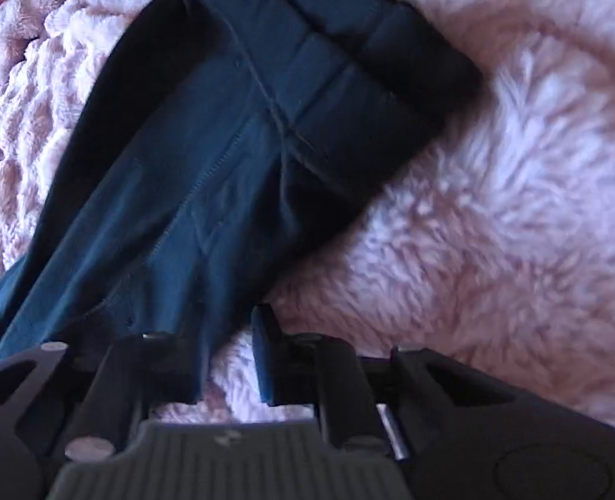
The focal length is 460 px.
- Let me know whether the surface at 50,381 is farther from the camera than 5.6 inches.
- No.
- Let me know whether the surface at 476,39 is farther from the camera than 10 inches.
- No.
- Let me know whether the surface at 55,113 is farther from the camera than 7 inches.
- Yes.
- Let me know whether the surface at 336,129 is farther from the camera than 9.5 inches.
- No.
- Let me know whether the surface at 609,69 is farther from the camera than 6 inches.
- No.
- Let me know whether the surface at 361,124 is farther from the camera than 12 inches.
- No.
